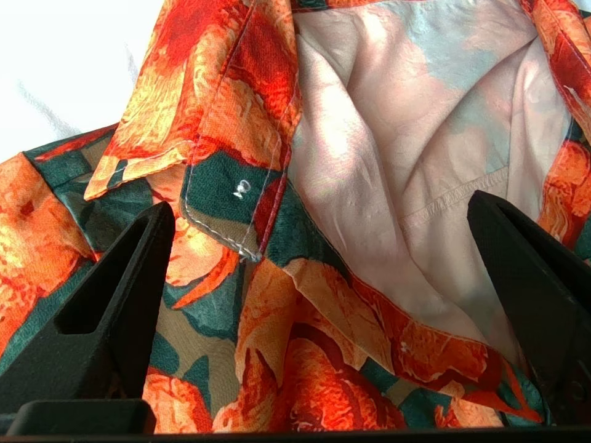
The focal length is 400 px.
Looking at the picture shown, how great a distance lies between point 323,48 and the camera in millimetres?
194

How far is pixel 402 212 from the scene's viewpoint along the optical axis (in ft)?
0.637

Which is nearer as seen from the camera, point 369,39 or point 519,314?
point 519,314

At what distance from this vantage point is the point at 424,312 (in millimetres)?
173

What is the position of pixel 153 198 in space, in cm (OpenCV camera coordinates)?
(-5.9, -0.9, 16.3)

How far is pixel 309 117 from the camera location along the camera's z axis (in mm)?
157

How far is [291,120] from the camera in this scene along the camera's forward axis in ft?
0.455

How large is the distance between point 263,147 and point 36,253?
8.7cm

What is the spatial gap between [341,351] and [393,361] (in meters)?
0.027

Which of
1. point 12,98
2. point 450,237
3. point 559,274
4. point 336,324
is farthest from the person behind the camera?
point 450,237

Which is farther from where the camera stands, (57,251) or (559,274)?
(57,251)

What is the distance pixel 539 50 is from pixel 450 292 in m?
0.163

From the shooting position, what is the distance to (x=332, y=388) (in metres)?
0.165

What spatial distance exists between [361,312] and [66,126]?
141mm

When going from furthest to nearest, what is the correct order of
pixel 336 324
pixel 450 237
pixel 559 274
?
1. pixel 450 237
2. pixel 336 324
3. pixel 559 274

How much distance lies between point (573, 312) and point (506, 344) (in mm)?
126

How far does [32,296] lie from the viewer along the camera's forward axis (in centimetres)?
13.2

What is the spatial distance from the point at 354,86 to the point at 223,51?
0.089 metres

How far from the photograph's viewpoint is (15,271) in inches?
5.22

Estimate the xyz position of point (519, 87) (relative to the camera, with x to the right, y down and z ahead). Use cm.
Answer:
(13.1, -7.9, 23.6)

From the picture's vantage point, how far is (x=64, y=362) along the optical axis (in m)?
0.071

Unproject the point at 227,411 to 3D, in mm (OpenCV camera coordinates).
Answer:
(-22, 63, 130)
